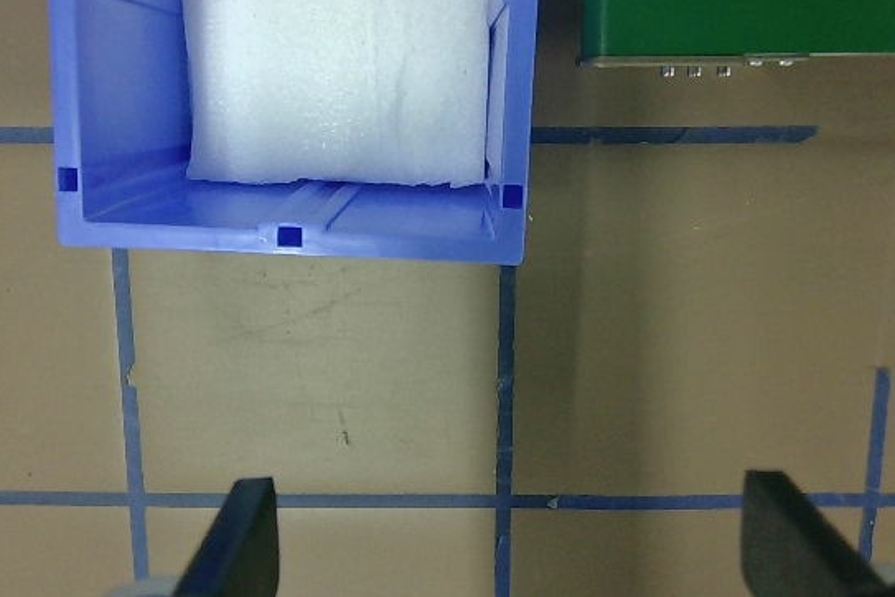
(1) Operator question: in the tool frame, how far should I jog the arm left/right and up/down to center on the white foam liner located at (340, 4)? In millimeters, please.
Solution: 71 to the left, 145 up
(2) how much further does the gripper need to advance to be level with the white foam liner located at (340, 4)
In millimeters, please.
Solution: 271
